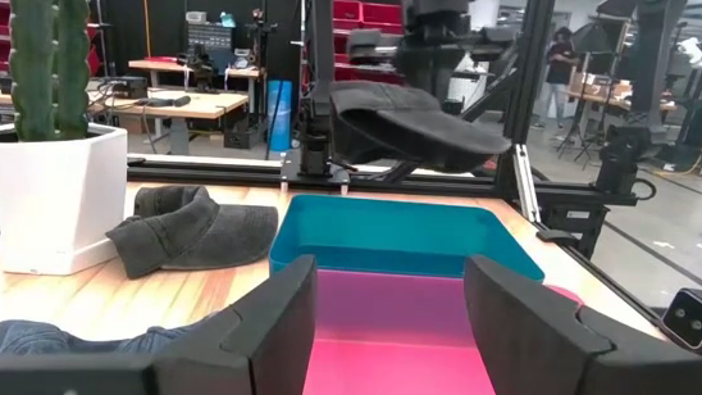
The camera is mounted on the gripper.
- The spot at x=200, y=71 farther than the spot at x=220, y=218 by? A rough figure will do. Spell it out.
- two hundred seventy-seven centimetres
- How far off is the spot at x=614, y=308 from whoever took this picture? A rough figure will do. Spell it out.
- forty-seven centimetres
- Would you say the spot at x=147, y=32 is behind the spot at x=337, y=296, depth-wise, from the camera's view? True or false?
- true
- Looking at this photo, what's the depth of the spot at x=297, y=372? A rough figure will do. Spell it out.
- eight centimetres
